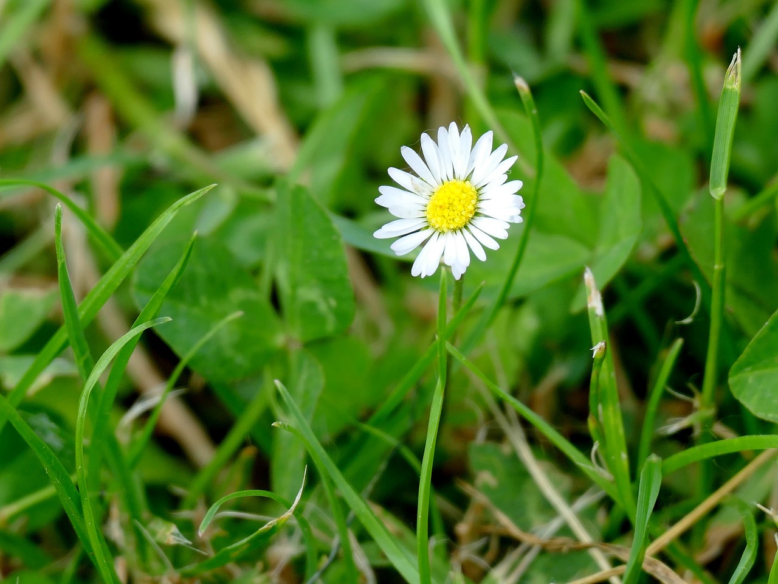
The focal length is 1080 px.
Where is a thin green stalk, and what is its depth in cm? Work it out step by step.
Pixel: (719, 224)
Edges: (706, 438), (738, 52)
Size in pixels = √((738 - 706)² + (438 - 52)²) = 387 px
Real size ≈ 5.1 cm
Distance = focal length × real size / size in pixels = 1080 × 5.1 / 387 = 14.2 cm
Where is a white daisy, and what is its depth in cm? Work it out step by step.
Pixel: (451, 201)
Edges: (411, 272), (492, 135)
Size in pixels = √((492 - 411)² + (272 - 135)²) = 159 px
Real size ≈ 2.1 cm
Distance = focal length × real size / size in pixels = 1080 × 2.1 / 159 = 14.3 cm
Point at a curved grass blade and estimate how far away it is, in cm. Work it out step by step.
Pixel: (125, 359)
Edges: (88, 473), (195, 233)
Size in pixels = √((195 - 88)² + (473 - 233)²) = 263 px
Real size ≈ 3.6 cm
Distance = focal length × real size / size in pixels = 1080 × 3.6 / 263 = 14.8 cm
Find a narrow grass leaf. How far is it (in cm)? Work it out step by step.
Pixel: (609, 399)
Edges: (588, 270), (633, 517)
Size in pixels = √((633 - 588)² + (517 - 270)²) = 251 px
Real size ≈ 3.4 cm
Distance = focal length × real size / size in pixels = 1080 × 3.4 / 251 = 14.6 cm
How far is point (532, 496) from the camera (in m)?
0.166
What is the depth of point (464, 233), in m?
0.144
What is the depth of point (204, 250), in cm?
17.1
